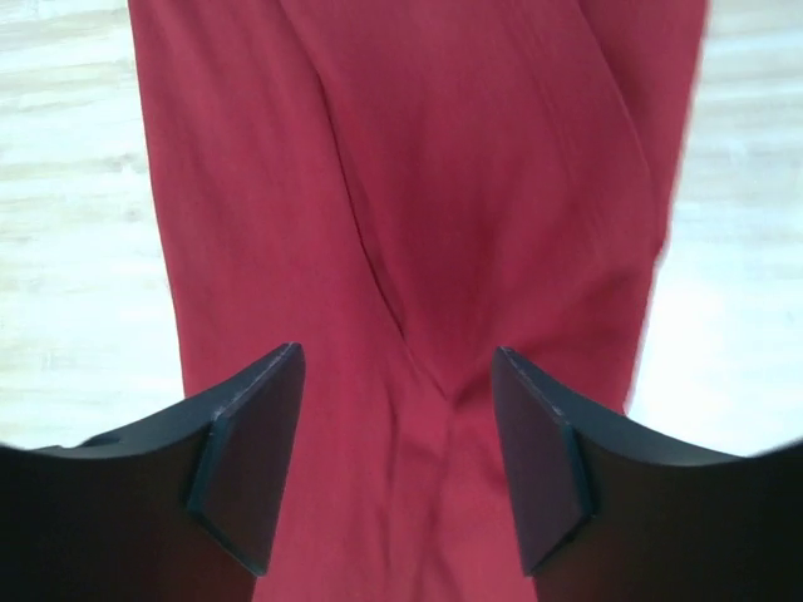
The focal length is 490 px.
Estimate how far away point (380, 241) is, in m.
0.22
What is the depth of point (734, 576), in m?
0.05
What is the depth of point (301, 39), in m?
0.21
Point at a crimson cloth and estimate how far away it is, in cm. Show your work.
Pixel: (405, 187)
Endpoints: (175, 301), (646, 301)
Size in the image = 646 − 175 = 471 px
True size ≈ 22.1 cm
Distance from the camera = focal length × true size ÷ size in the image = 490 × 22.1 ÷ 471 = 23.0 cm
